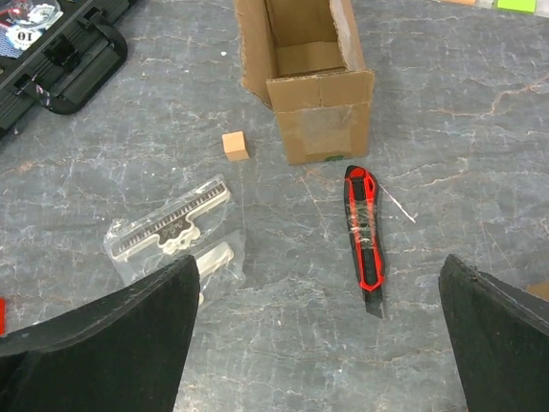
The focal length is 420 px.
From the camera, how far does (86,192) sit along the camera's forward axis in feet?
1.742

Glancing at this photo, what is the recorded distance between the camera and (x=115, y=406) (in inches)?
3.64

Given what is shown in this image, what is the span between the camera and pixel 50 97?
0.549m

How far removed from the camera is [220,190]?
1.627 feet

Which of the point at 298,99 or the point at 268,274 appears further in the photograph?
the point at 268,274

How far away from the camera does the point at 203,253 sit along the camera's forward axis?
475 millimetres

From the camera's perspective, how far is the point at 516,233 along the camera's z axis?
43.2 centimetres

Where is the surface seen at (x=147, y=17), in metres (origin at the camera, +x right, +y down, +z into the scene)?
(-0.179, -0.268, 0.620)

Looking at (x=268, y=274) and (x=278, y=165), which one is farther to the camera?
(x=278, y=165)

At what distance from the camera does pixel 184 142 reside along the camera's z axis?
536 mm

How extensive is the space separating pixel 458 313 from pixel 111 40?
582mm

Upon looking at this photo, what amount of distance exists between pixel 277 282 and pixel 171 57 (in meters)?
0.346

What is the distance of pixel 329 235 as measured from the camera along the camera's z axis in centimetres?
46.4

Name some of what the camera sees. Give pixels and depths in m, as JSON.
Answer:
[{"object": "red-and-black utility knife", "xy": [363, 241], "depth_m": 0.437}]

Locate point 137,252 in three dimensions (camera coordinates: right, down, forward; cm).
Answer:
(-15.4, 5.3, 49.1)

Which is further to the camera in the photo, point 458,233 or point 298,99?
point 458,233

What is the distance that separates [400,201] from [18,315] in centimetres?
44.4

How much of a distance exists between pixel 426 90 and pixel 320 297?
29.4cm
